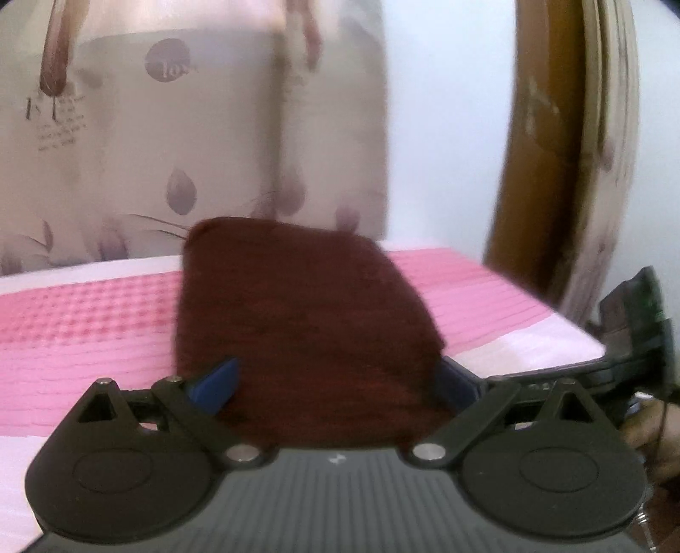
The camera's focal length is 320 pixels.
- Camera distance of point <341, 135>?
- 21.3 inches.
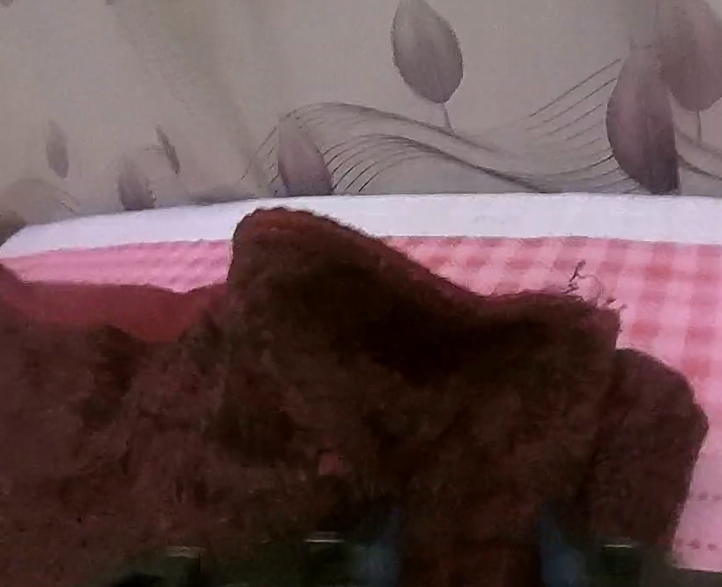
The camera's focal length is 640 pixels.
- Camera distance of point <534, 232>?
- 14.5 inches.
